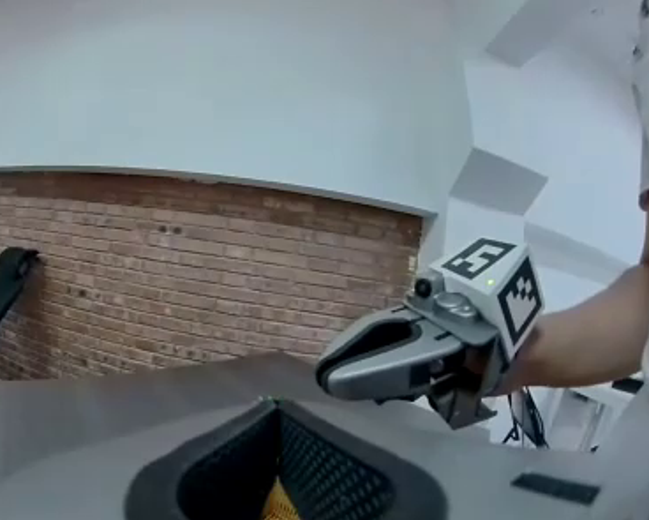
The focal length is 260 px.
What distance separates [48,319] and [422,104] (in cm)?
204.7

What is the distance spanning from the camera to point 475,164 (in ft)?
3.006

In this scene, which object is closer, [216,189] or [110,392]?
[110,392]

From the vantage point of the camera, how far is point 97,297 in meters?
0.932

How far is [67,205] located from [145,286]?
23.84 inches

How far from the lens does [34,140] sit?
764mm

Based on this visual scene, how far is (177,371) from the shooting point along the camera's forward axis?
0.652 meters

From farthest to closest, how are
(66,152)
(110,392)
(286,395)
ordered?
(66,152) → (286,395) → (110,392)

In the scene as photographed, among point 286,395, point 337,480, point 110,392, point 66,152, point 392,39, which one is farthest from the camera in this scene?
point 392,39

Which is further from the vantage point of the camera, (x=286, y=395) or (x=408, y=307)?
(x=286, y=395)

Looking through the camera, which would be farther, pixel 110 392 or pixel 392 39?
pixel 392 39

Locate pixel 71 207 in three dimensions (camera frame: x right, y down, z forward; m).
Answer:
(-1.192, -0.275, 0.915)

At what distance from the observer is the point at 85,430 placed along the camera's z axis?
11.86 inches

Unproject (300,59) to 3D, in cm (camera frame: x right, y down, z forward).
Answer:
(-6.9, -86.1, 99.4)

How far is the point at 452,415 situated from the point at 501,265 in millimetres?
134

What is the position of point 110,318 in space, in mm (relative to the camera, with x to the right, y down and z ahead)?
(-955, 263, 941)

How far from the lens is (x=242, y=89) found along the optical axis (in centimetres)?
94.8

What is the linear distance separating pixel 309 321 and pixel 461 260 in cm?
91.4

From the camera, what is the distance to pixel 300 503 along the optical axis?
79mm

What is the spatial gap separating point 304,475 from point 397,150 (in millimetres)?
1136

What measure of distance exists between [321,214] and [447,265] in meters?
0.900

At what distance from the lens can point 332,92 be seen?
3.313 ft

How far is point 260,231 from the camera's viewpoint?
1075mm
